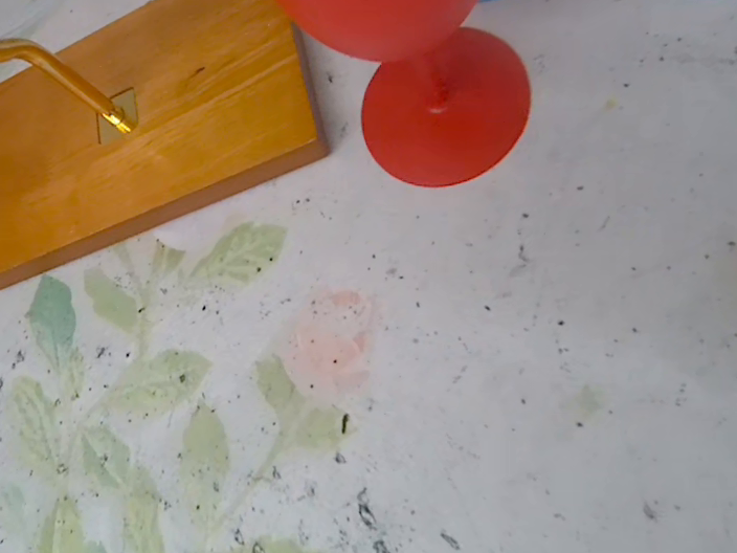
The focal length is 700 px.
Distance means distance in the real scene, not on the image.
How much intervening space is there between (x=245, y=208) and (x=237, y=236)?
0.01 m

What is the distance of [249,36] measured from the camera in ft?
1.15

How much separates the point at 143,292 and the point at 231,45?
0.13 meters

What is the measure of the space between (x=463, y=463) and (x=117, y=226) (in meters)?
0.20

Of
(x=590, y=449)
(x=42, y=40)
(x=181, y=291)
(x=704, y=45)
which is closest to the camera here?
(x=590, y=449)

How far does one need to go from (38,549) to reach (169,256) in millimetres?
151

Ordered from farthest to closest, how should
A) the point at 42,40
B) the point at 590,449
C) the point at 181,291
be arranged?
the point at 42,40 → the point at 181,291 → the point at 590,449

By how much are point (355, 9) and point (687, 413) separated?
179 mm

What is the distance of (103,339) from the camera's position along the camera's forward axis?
35.3 centimetres

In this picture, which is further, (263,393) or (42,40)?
(42,40)

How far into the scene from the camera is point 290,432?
0.32 m

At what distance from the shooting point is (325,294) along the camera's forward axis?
0.33 m

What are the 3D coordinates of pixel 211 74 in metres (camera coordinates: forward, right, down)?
(0.351, -0.083, -0.097)

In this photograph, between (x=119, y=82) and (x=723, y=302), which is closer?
(x=723, y=302)

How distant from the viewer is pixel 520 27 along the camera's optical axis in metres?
0.33

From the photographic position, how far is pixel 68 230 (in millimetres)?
350

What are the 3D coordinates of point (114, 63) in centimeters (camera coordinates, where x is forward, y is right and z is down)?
(37.2, -14.5, -11.2)

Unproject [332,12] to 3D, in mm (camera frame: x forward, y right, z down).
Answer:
(208, -12, -74)

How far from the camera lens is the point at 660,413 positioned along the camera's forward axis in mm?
282

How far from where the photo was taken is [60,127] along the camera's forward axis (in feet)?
1.22

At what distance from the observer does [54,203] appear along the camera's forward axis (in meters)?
0.36

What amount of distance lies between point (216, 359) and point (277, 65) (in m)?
0.14

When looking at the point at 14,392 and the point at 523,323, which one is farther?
the point at 14,392
